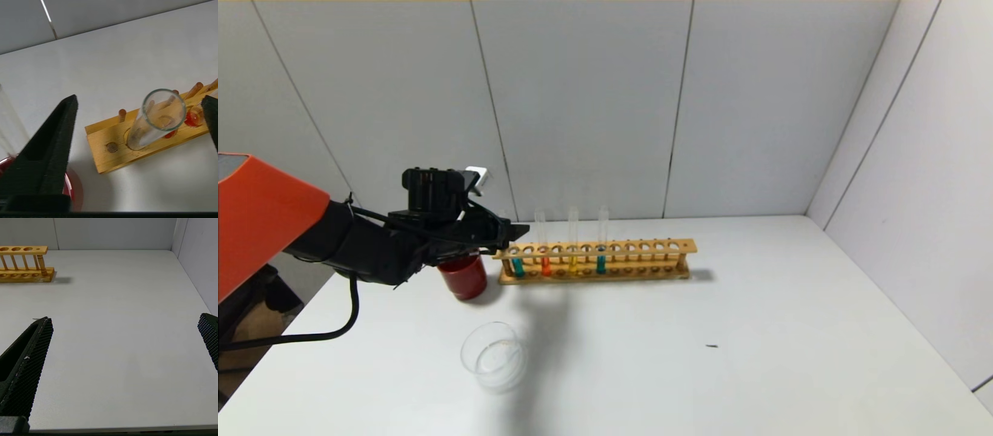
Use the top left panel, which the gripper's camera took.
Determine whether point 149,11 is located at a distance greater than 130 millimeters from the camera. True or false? True
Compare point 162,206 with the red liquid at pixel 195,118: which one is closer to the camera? red liquid at pixel 195,118
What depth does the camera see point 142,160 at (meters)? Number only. 0.251
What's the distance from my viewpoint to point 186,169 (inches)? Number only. 9.7
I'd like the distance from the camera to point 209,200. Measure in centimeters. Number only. 23.3
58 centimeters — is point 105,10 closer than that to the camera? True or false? True
